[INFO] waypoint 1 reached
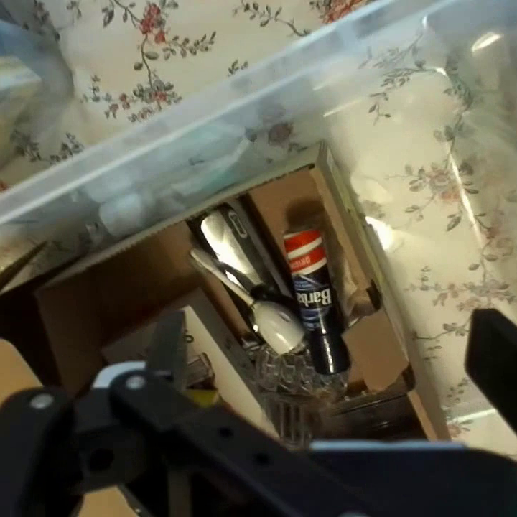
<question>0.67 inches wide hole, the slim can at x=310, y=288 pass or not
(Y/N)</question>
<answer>N.</answer>
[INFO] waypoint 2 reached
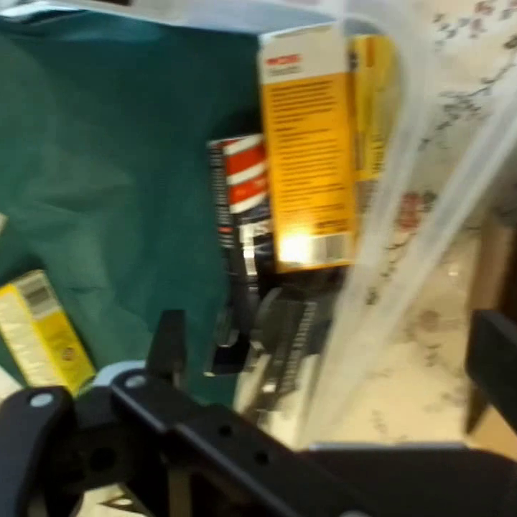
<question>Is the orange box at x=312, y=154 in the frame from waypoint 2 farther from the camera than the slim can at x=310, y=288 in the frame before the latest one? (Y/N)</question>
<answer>N.</answer>
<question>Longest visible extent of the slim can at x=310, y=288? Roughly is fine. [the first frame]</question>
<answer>Approximately 5 inches.</answer>
